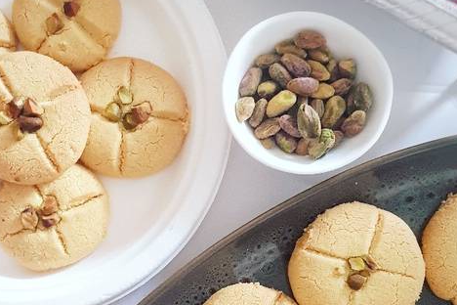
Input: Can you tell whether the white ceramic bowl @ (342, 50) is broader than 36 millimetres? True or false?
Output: true
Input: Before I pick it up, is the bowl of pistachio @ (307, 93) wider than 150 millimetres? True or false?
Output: false
